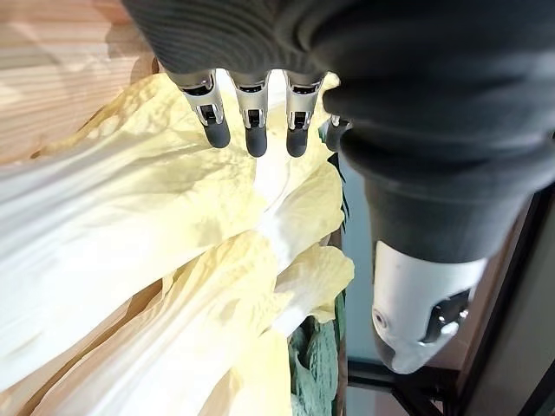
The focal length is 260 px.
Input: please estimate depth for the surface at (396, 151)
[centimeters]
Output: 6.0
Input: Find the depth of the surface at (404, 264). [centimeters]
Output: 7.4
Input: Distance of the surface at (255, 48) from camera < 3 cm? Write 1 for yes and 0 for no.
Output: 0
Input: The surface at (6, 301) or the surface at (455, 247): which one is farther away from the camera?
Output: surface at (6, 301)
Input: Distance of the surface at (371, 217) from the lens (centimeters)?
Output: 7.7
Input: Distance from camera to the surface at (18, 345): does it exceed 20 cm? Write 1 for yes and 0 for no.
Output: 0
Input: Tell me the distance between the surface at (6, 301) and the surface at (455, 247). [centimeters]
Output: 15.1
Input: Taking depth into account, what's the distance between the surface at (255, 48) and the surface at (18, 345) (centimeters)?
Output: 14.0
